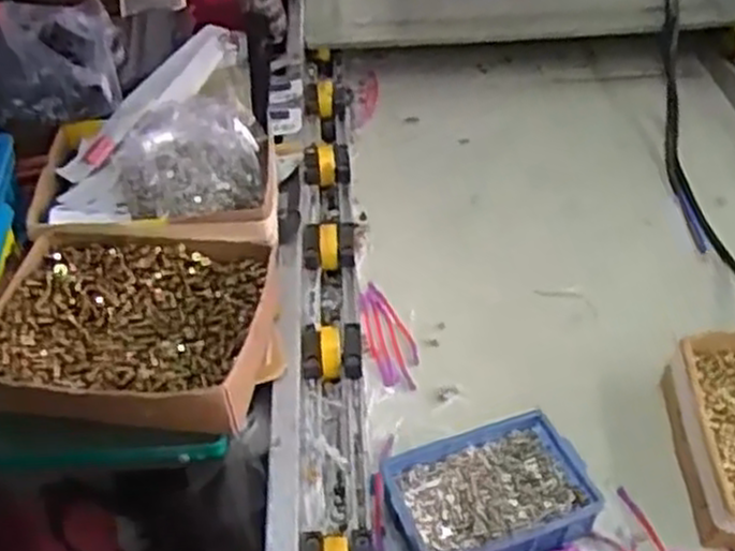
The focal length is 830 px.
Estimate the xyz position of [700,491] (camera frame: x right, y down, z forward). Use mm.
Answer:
(258, 168, 654)

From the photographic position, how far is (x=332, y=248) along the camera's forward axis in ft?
2.783

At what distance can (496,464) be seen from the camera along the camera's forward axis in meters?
0.660

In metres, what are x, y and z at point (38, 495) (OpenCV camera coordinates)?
(-0.385, 0.258, 0.951)

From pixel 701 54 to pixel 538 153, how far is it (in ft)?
0.894

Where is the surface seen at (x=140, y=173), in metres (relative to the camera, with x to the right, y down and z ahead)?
(-0.213, -0.096, 0.771)

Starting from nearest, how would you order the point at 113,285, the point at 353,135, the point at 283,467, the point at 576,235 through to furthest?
the point at 283,467
the point at 113,285
the point at 576,235
the point at 353,135

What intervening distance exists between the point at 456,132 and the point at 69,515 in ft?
2.194

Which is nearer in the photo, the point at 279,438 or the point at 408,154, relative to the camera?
the point at 279,438

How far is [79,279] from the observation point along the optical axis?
70.3 centimetres

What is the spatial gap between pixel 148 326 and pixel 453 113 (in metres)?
0.573

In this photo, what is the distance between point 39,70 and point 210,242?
0.329 meters

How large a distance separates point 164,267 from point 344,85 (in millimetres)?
521

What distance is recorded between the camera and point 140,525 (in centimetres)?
86.0

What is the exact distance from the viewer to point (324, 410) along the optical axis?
71.0 centimetres

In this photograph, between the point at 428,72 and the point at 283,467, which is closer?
the point at 283,467

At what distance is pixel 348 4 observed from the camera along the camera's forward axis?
1.237 meters

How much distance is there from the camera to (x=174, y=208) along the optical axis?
2.522 ft

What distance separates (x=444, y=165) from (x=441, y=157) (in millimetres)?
18

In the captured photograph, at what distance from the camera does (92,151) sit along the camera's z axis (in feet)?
2.651

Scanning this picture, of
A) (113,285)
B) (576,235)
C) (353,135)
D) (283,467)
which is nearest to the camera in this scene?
(283,467)

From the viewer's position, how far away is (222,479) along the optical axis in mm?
647
